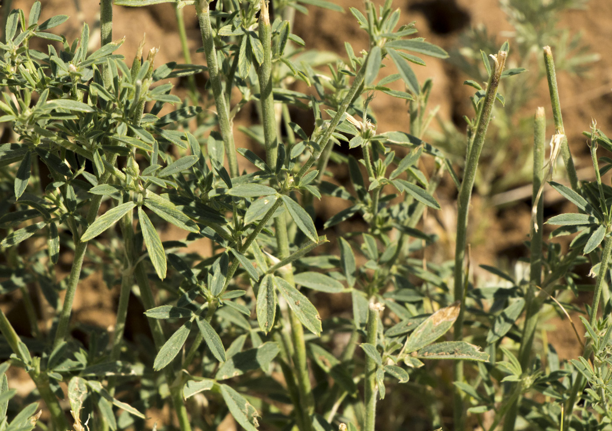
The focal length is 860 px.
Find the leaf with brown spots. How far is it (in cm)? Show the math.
Position in the image: (432, 328)
Endpoints: (405, 351), (460, 305)
Size in pixels = sqrt((460 - 405)^2 + (351 - 305)^2) = 72 px
Actual size: about 2.4 cm
Depth = focal length * actual size / size in pixels = 860 * 2.4 / 72 = 28.7 cm
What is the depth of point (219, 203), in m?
0.265
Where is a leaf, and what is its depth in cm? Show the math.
Position in the image: (153, 244)
Endpoints: (140, 206), (164, 278)
Size in pixels = sqrt((164 - 140)^2 + (278 - 206)^2) = 76 px
Actual size: about 2.2 cm
Depth = focal length * actual size / size in pixels = 860 * 2.2 / 76 = 24.9 cm
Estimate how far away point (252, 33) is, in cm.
25.8
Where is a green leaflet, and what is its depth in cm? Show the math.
Position in the image: (453, 351)
Endpoints: (417, 352), (488, 354)
Size in pixels = sqrt((488 - 417)^2 + (354 - 352)^2) = 71 px
Actual size: about 2.4 cm
Depth = focal length * actual size / size in pixels = 860 * 2.4 / 71 = 29.1 cm
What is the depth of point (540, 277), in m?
0.301
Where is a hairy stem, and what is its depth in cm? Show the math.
Position in the image: (79, 265)
Endpoints: (55, 346), (110, 157)
Size in pixels = sqrt((110 - 55)^2 + (346 - 157)^2) = 197 px
Actual size: about 6.4 cm
Depth = focal length * actual size / size in pixels = 860 * 6.4 / 197 = 27.9 cm
